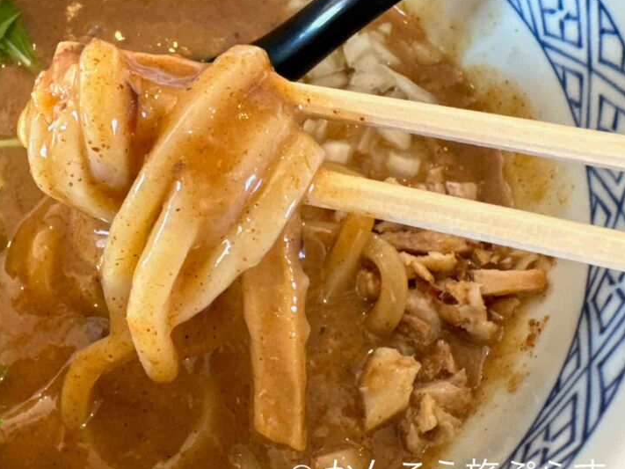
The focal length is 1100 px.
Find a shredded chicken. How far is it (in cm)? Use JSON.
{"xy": [427, 242], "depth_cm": 24.3}
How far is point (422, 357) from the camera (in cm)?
23.8
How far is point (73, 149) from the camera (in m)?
0.195
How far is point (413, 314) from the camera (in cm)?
23.8
